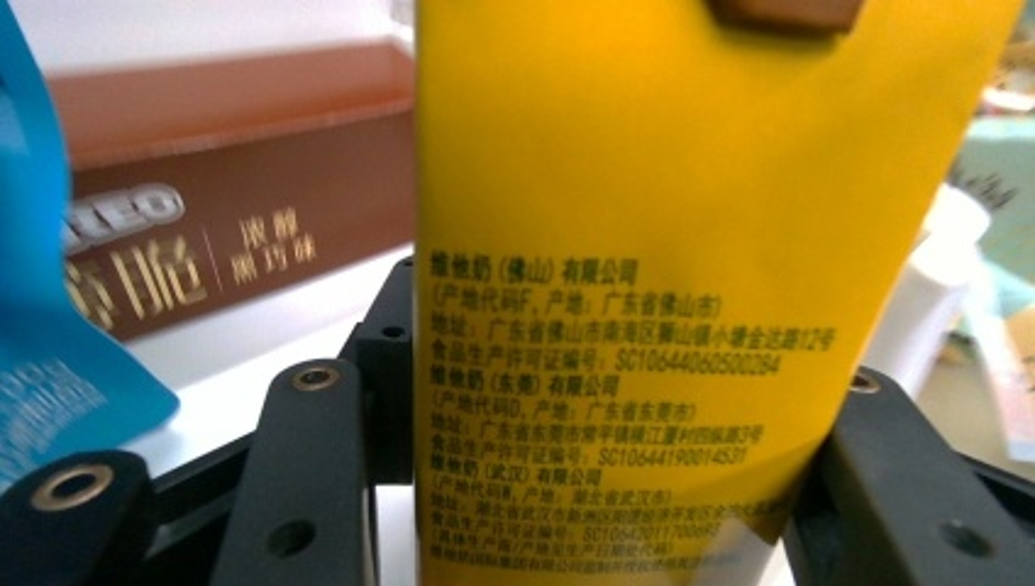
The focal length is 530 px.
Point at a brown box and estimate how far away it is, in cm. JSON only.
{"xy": [242, 155], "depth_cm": 13.1}
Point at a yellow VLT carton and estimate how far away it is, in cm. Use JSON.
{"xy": [684, 164], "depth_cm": 4.5}
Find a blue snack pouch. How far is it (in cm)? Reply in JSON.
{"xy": [84, 399], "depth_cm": 10.5}
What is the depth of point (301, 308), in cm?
16.1
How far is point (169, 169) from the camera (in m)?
0.12
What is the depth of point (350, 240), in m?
0.17
